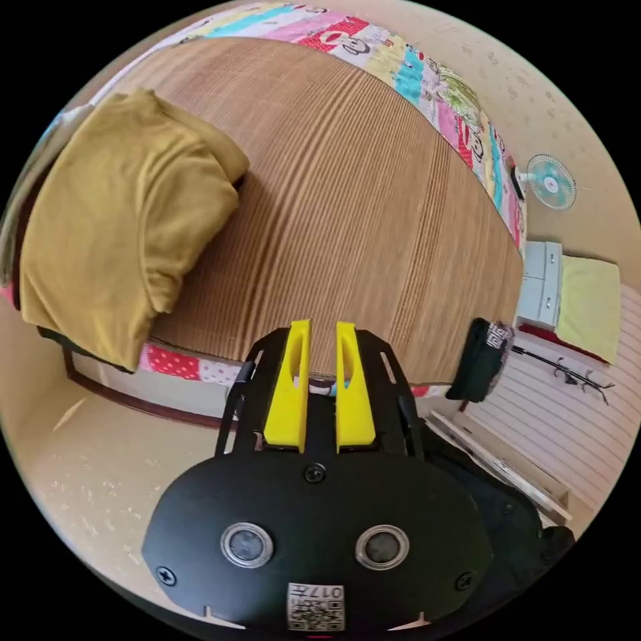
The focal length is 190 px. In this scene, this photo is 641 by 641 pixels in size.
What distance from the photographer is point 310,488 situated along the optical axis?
0.136 feet

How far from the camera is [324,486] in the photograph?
42 mm
